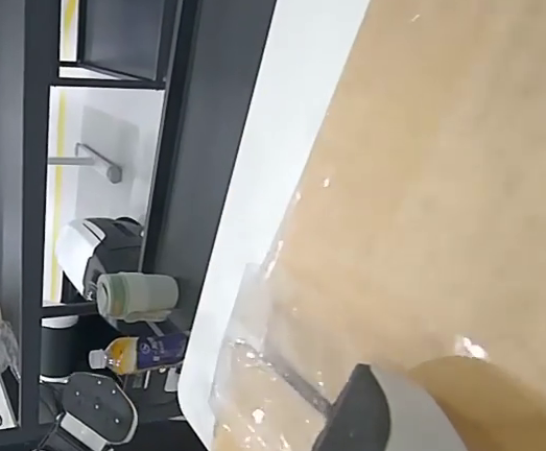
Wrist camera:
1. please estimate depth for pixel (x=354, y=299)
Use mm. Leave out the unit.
133
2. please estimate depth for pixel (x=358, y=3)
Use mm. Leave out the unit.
364
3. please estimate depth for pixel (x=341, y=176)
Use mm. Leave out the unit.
138
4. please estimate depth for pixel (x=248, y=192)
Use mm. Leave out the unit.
450
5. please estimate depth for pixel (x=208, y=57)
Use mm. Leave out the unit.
844
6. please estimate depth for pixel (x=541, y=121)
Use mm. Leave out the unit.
105
